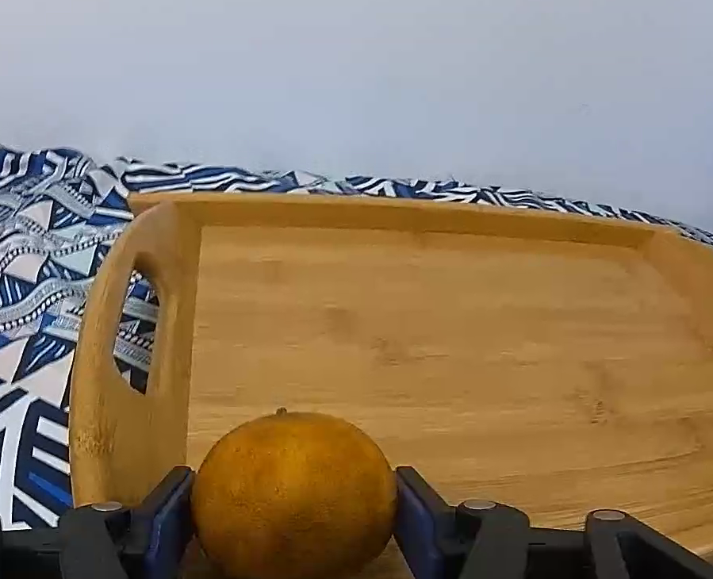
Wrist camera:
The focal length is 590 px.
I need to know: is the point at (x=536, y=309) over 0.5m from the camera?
No
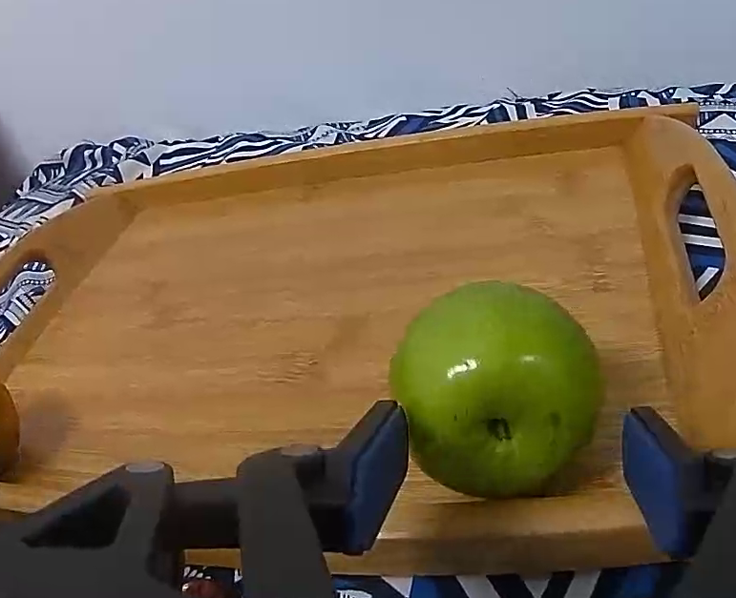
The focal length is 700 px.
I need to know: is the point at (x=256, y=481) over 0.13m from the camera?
No
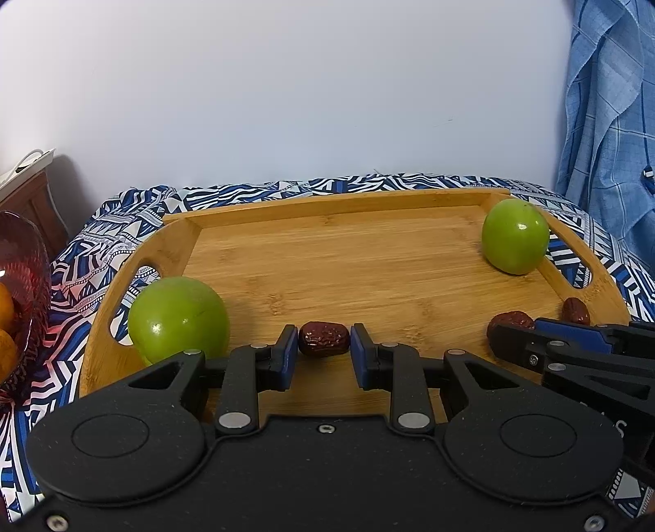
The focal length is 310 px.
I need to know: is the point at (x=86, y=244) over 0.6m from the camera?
No
